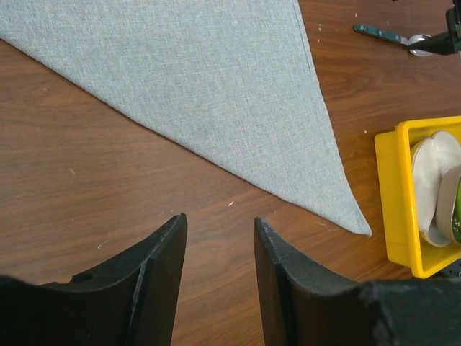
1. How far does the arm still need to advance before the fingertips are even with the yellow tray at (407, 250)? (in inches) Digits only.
4.9
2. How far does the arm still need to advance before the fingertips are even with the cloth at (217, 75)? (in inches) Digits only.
9.2
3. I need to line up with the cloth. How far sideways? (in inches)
left 0.5
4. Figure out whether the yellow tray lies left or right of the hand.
right
